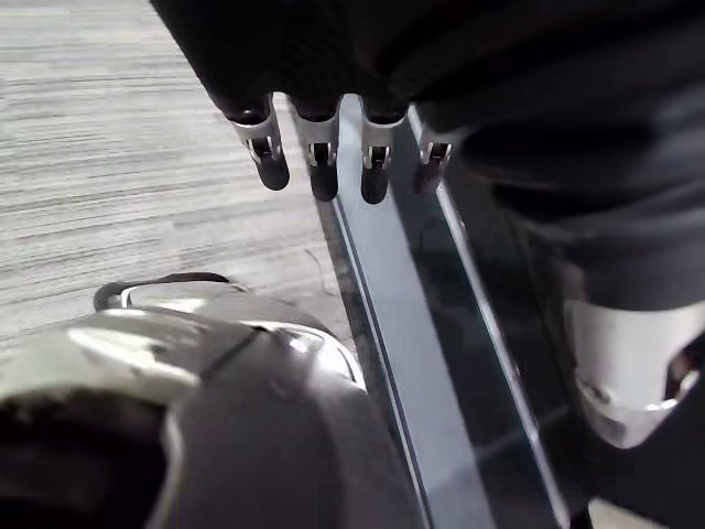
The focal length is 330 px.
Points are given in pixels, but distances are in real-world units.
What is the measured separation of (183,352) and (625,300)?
0.691 feet

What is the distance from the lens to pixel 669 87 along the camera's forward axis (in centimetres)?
4.6

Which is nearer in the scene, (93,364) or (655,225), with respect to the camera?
(655,225)

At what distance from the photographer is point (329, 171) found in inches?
5.90

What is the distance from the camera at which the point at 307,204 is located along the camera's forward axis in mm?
652

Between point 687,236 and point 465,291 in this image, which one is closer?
point 687,236

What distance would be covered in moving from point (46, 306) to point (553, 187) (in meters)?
0.662

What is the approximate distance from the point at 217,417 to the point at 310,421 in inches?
2.03

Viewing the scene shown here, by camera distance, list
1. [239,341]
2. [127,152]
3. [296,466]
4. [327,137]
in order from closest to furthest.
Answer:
[327,137], [296,466], [239,341], [127,152]

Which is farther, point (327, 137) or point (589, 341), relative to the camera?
point (327, 137)

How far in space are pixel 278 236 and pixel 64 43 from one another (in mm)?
472

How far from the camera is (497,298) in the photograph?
0.598 m

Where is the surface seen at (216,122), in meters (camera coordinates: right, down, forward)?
(-0.270, -0.279, 0.619)

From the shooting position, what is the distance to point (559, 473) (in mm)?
579

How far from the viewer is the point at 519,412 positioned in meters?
0.572

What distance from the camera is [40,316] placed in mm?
486

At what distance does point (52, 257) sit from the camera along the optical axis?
1.652 feet

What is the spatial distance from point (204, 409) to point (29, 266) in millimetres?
530

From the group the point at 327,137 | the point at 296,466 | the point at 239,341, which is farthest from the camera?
the point at 239,341

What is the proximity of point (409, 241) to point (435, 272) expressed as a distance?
0.069 m

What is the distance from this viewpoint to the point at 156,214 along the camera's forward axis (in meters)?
0.562

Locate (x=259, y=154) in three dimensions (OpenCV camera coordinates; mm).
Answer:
(-40, -46, 129)

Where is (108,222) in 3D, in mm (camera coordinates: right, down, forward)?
(-407, -84, 537)
